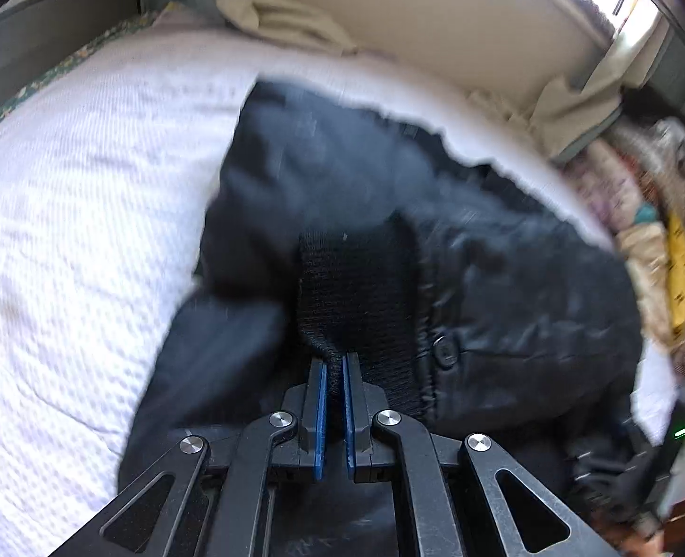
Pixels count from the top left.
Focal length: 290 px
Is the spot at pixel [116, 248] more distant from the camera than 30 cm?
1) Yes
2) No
2
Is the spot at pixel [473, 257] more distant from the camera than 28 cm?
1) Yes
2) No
2
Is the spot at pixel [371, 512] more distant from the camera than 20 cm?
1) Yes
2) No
2
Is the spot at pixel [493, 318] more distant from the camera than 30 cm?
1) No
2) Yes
1
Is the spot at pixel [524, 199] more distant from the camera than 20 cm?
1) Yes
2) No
1
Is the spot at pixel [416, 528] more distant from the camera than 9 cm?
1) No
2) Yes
1
